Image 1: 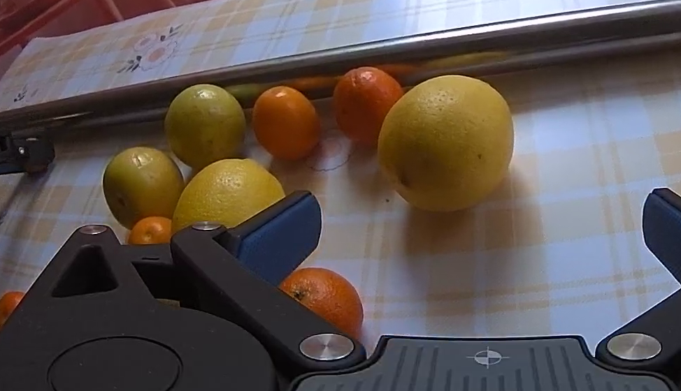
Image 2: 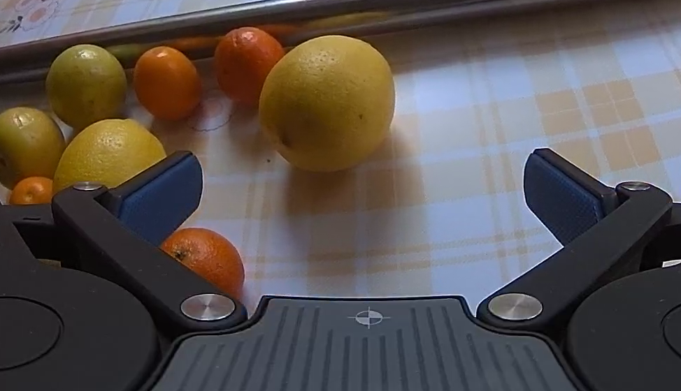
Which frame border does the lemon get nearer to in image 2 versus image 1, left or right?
Left.
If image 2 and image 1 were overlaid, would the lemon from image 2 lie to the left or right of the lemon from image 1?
Left.
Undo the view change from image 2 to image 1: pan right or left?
Right.
